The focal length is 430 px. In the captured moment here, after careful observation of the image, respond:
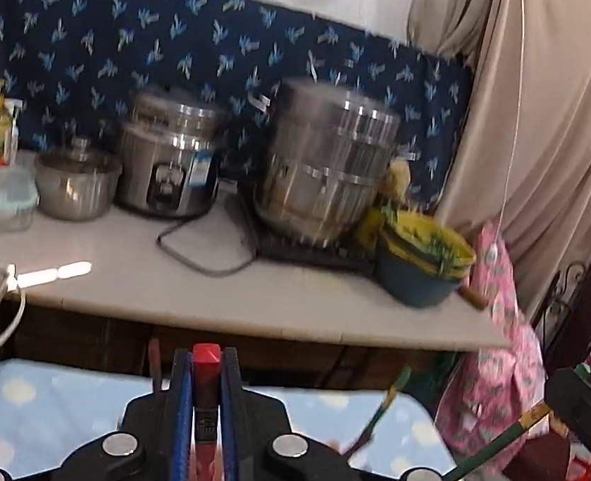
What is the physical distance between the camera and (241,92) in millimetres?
1095

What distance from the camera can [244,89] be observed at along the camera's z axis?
1.09 metres

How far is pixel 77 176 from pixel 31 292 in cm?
27.5

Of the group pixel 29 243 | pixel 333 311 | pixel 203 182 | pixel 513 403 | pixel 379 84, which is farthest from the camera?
pixel 379 84

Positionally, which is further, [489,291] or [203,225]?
[489,291]

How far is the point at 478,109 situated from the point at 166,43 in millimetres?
888

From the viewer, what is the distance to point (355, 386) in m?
1.03

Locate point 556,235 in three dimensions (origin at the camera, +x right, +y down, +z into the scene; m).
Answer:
(0.908, -0.018, 1.292)

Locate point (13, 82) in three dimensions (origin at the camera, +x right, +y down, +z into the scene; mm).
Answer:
(-742, -440, 932)

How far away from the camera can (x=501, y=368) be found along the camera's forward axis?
1029mm

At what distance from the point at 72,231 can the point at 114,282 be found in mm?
182

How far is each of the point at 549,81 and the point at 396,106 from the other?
1.705 ft

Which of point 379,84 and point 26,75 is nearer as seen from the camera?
point 26,75

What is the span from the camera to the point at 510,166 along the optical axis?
1.20m

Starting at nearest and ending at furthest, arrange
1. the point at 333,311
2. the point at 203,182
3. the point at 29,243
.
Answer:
the point at 29,243 < the point at 333,311 < the point at 203,182

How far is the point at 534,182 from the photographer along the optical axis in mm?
1249

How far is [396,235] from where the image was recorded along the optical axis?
36.05 inches

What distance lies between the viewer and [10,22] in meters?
0.84

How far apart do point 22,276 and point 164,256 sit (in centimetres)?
27.7

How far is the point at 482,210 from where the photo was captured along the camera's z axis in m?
1.28

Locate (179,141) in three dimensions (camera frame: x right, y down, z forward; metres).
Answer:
(-0.230, -0.203, 0.840)

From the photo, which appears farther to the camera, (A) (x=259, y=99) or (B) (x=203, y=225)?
(A) (x=259, y=99)

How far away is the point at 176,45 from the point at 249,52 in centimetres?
18.9
